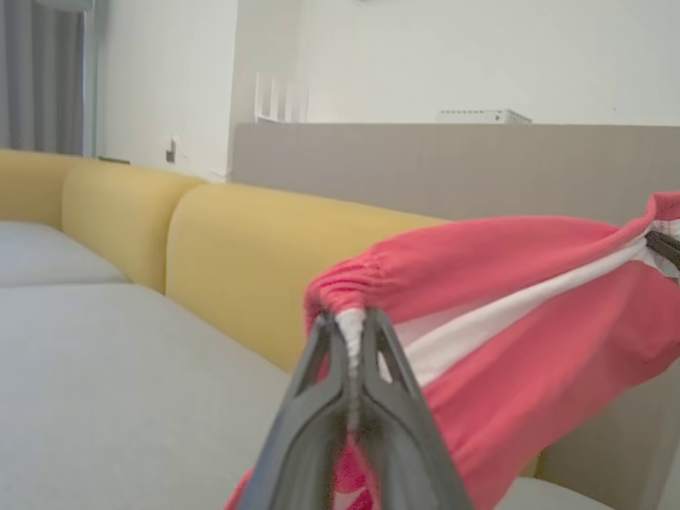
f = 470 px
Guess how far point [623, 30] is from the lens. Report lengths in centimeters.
That's 106.6 centimeters.
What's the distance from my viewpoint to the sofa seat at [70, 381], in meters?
0.759 meters.
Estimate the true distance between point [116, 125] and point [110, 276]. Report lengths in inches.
~60.5 inches
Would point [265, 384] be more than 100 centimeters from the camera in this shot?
no
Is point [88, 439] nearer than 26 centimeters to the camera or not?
no
